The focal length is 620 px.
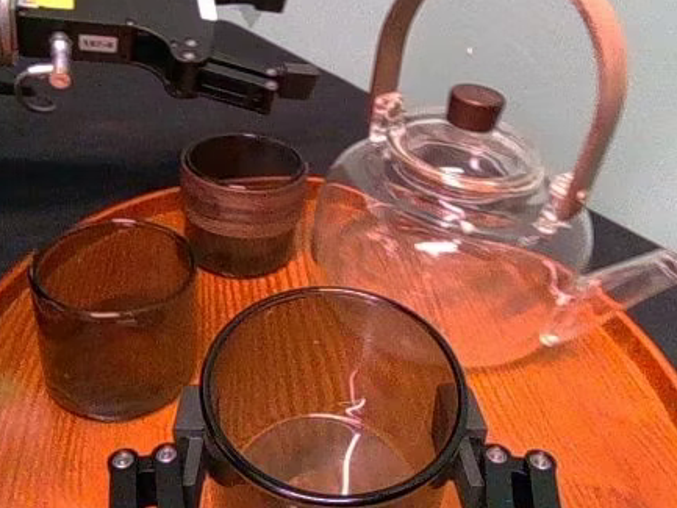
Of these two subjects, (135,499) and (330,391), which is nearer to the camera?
(135,499)

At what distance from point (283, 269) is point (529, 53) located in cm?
29.7

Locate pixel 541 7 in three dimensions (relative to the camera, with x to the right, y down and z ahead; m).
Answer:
(0.162, -0.198, 0.490)

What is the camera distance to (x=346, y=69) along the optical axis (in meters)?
0.686

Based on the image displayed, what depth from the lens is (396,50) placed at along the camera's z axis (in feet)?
1.062

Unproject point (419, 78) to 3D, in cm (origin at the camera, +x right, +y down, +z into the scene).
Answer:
(8.0, -17.4, 60.7)

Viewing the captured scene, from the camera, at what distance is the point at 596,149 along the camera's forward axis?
25.8 centimetres

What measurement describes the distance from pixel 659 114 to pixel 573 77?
0.072 metres

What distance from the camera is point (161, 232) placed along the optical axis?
0.276 meters

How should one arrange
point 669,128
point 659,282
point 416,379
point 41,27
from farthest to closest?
1. point 669,128
2. point 41,27
3. point 659,282
4. point 416,379

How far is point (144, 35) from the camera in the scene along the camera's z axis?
11.99 inches

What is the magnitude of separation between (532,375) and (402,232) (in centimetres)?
10.1

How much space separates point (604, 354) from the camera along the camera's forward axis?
13.26 inches

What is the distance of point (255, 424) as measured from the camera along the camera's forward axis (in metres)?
0.195

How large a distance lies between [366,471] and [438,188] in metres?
0.142

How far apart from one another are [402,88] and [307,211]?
0.273 m

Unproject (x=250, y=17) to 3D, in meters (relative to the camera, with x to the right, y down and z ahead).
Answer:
(-0.118, -0.316, 0.802)

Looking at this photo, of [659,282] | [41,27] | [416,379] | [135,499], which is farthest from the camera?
[41,27]

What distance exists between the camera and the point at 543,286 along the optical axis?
288 millimetres

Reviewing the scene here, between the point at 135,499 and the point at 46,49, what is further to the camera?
the point at 46,49

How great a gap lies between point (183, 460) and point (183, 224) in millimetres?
243

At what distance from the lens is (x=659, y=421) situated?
30.0cm

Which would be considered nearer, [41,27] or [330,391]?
[330,391]
